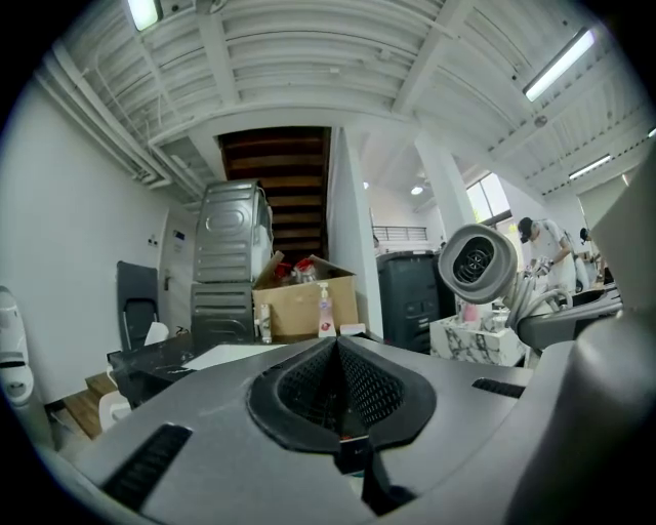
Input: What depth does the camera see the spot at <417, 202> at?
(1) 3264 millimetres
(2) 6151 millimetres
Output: 2
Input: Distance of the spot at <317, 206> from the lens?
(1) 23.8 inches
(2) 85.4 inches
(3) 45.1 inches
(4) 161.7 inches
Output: 2
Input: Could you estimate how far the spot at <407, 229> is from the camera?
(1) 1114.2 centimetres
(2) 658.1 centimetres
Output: 2
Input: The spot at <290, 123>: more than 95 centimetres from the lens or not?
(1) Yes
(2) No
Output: 1
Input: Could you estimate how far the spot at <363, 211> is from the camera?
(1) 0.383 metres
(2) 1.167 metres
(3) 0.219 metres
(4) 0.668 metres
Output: 2
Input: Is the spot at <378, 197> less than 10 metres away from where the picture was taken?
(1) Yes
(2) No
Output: 1
